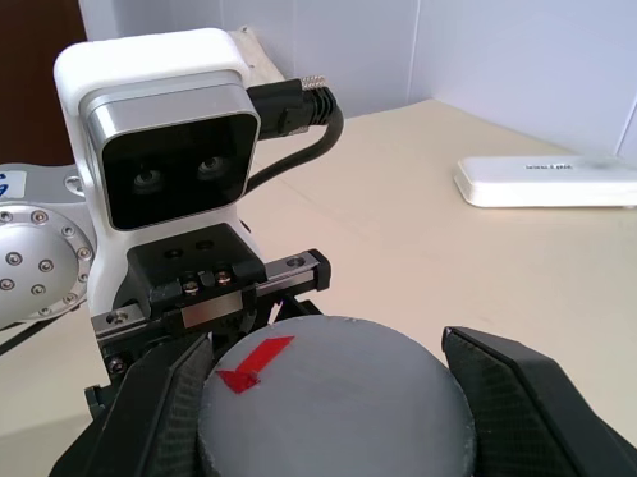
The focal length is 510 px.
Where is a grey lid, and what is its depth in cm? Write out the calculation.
Pixel: (339, 461)
Edges: (199, 434), (474, 446)
Size in pixels = √((474 - 199)² + (446 - 434)²) = 275 px
Real size ≈ 4.4 cm
Depth = focal length × real size / size in pixels = 510 × 4.4 / 275 = 8.2 cm
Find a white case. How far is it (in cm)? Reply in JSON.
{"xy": [479, 178], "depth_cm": 60.7}
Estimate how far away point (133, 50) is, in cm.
11.6
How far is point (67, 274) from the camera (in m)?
0.214
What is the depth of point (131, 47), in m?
0.116
